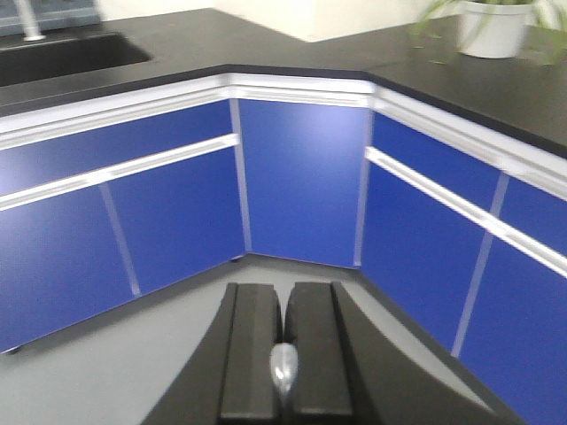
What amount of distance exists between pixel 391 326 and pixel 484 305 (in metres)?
0.39

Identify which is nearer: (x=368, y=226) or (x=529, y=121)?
(x=529, y=121)

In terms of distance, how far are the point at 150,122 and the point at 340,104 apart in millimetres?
490

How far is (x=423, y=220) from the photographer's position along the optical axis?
3.499ft

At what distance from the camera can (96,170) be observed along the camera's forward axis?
1110 millimetres

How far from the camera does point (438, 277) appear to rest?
1.09 meters

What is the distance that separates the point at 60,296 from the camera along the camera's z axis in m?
1.22

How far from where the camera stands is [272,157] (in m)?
1.28

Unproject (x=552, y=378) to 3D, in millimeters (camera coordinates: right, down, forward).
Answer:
(543, 363, 883)

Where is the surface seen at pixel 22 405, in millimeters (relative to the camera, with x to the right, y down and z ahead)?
(-668, 536, 1131)

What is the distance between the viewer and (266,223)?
1.42m

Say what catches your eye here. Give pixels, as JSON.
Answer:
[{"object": "transparent chemical", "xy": [283, 370]}]

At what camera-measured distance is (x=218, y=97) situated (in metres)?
1.19

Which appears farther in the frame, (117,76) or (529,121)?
(117,76)

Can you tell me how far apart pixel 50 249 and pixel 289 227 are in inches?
26.57

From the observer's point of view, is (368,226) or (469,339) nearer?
(469,339)

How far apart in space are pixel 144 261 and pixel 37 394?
430 millimetres

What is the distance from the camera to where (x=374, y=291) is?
1422 millimetres
